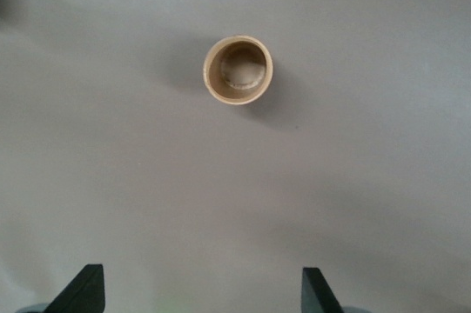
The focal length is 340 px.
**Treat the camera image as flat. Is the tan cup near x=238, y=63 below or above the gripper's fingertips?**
In the camera image, the tan cup near x=238, y=63 is above the gripper's fingertips.

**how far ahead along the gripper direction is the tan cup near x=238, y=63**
It's 36.2 centimeters.

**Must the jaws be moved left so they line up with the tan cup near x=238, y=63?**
No.

